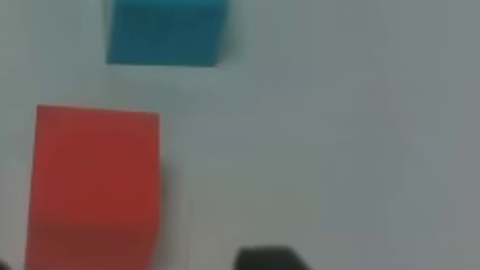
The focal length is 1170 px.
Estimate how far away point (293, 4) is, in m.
0.464
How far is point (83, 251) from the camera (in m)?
0.372
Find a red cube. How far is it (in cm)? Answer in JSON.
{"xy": [93, 226], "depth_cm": 35.9}
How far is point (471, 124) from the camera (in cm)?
43.6
